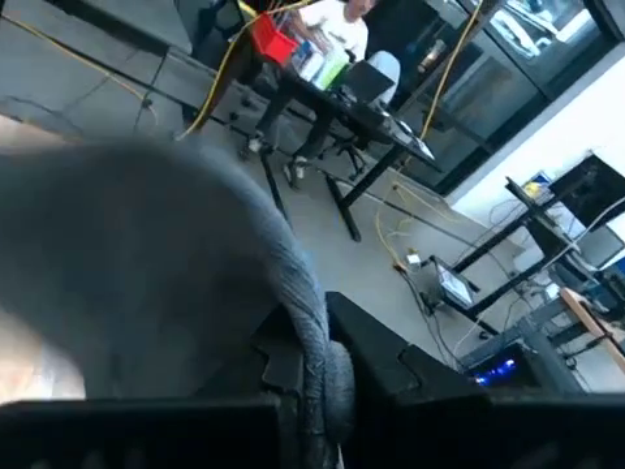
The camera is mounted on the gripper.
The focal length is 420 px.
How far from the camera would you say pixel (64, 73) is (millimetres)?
About 2247 mm
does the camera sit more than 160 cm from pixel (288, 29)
Yes
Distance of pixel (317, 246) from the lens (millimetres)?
About 2768 mm
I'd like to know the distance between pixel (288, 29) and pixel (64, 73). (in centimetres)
About 128.2 cm
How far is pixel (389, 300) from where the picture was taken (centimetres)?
About 292.4 cm
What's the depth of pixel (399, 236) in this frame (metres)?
About 3.779 m
